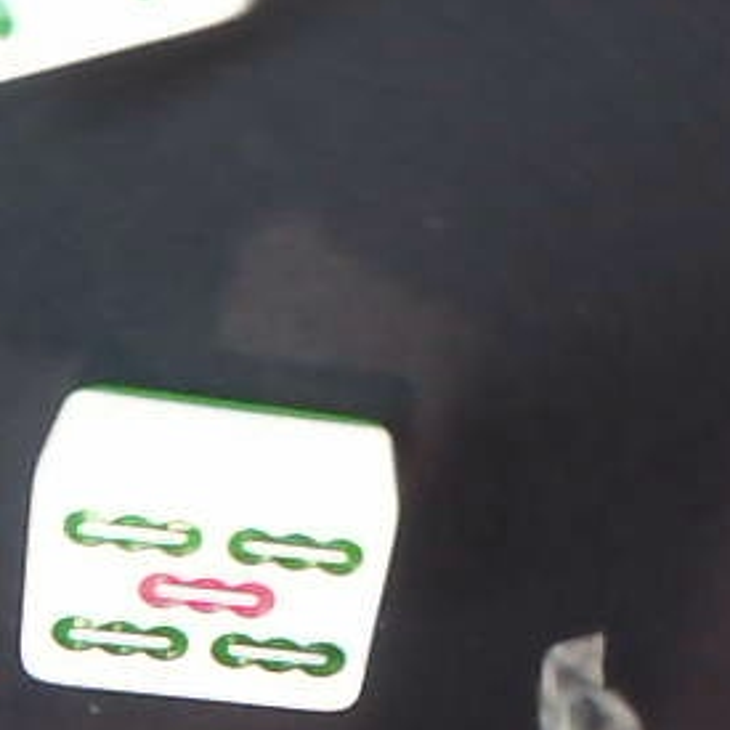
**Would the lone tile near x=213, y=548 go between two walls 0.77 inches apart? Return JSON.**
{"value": false}

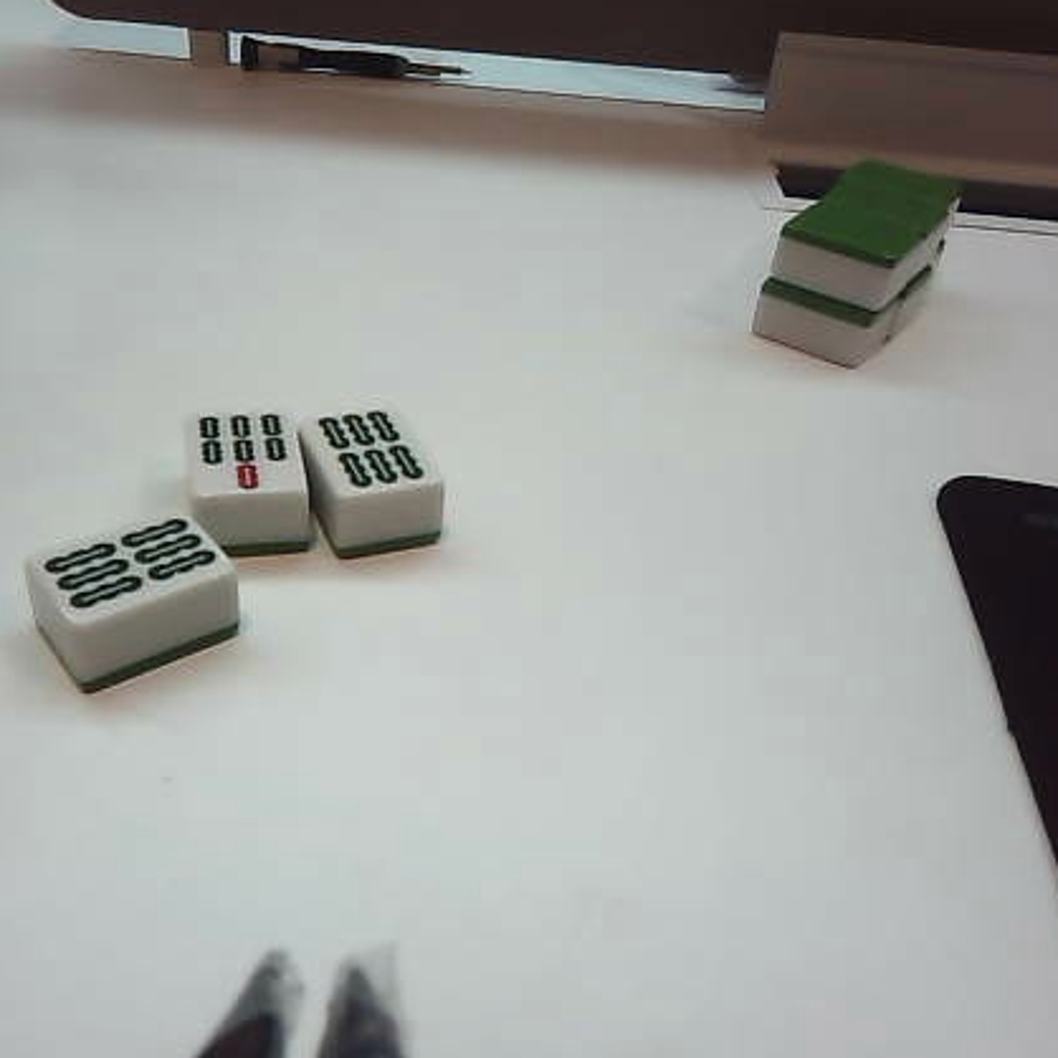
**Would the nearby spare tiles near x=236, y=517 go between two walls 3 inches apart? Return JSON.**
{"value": true}

